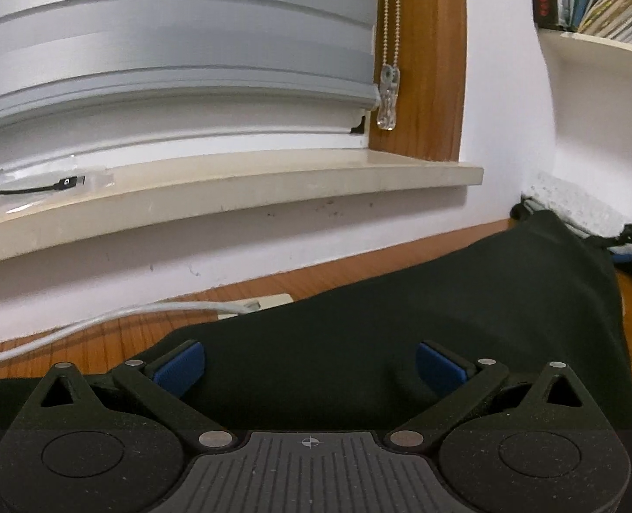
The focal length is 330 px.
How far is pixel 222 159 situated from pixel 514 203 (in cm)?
63.3

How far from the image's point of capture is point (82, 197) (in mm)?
172

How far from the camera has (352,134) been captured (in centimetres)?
43.8

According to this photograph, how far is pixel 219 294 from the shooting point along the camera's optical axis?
28.6cm

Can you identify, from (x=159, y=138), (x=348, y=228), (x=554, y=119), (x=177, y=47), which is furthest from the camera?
(x=554, y=119)

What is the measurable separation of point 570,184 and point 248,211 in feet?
2.701

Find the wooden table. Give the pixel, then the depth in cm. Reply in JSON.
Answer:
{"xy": [120, 337], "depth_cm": 21.4}

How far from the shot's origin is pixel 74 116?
0.222 m

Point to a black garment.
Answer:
(456,306)

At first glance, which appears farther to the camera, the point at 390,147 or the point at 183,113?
the point at 390,147

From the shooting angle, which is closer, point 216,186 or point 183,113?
point 216,186

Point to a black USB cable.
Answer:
(64, 183)

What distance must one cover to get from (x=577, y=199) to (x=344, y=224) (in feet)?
2.116

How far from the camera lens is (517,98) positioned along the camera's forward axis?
51.9 centimetres

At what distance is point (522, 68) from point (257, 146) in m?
0.586

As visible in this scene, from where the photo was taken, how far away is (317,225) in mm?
342

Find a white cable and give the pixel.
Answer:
[85,323]

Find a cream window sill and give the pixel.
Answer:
[259, 180]

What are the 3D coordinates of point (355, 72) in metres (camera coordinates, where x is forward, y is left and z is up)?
(0.369, -0.051, 0.235)

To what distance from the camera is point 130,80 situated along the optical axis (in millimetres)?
231

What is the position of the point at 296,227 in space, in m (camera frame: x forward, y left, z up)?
(0.327, 0.019, 0.029)

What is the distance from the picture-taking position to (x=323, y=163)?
29.1 centimetres
